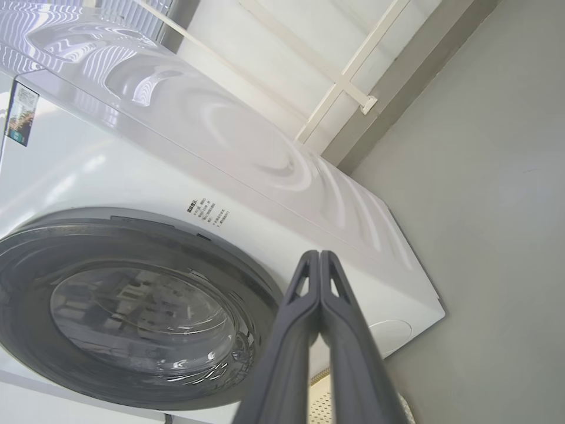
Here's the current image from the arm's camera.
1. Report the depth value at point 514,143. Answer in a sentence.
The estimated depth of point 514,143 from the camera is 540 millimetres.
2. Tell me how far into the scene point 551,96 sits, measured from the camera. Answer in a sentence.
The distance from the camera to point 551,96 comes out to 508 millimetres.
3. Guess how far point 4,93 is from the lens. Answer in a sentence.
The depth of point 4,93 is 301 millimetres.
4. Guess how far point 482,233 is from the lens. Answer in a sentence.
The photo places point 482,233 at a depth of 516 millimetres.
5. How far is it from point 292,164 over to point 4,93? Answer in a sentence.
From point 292,164 to point 4,93 it is 387 millimetres.
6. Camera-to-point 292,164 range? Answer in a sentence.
The distance from the camera to point 292,164 is 549 millimetres.
